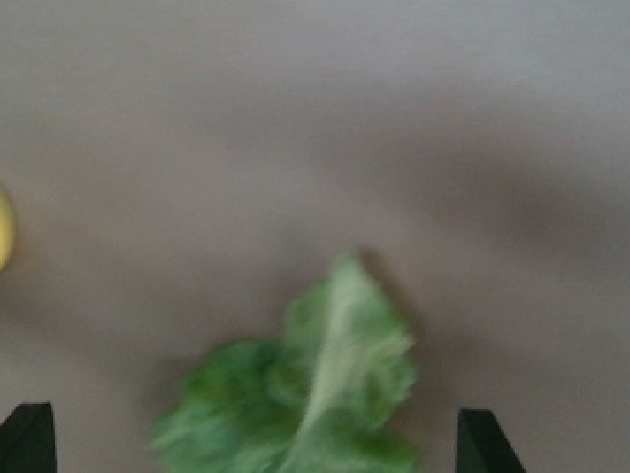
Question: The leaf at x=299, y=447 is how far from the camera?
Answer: 0.306 meters.

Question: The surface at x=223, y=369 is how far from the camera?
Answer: 0.319 meters.

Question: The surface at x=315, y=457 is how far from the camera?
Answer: 0.307 meters.

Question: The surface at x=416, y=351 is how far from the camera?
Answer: 0.300 meters.

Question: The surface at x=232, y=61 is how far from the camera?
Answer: 0.286 meters.

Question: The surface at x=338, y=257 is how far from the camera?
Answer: 0.298 meters.

